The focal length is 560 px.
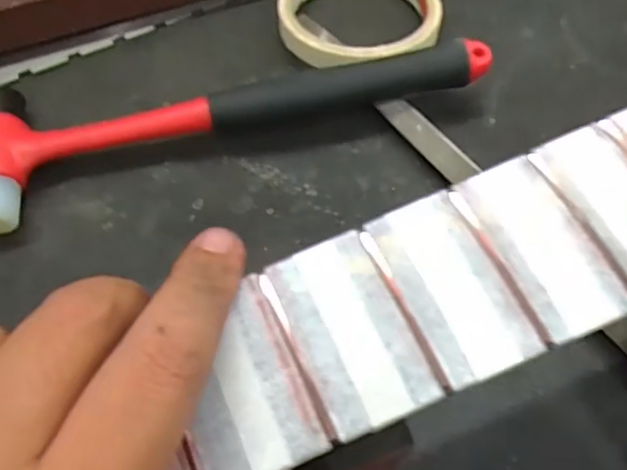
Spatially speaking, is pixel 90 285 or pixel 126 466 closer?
pixel 126 466

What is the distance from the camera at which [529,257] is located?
0.142m

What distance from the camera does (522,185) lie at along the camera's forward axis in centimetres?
15.0

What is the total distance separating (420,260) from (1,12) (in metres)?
0.266

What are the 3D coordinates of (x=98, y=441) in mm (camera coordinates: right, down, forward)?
(-39, 38, 103)

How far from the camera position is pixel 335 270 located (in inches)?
5.68

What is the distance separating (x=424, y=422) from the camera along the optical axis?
22.6cm

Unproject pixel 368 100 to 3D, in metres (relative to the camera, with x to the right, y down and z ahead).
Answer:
(0.029, -0.070, 0.292)

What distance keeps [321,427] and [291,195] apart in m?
0.166

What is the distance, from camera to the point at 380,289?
0.141 m

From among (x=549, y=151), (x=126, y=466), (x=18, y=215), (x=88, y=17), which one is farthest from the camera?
(x=88, y=17)

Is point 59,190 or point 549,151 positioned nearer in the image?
point 549,151

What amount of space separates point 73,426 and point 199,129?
0.643 ft

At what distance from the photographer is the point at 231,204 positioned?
27.9 centimetres

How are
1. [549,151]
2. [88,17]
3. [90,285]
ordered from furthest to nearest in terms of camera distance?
1. [88,17]
2. [549,151]
3. [90,285]

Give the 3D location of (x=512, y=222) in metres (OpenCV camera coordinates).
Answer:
(0.052, -0.003, 0.146)

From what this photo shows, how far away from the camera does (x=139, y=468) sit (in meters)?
0.104

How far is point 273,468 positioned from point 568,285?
83 millimetres

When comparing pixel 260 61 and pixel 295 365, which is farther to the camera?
pixel 260 61

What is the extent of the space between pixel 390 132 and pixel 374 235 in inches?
6.08

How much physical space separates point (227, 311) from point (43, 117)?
22.0cm

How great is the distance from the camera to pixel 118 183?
0.922ft

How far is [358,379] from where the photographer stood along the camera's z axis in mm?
131
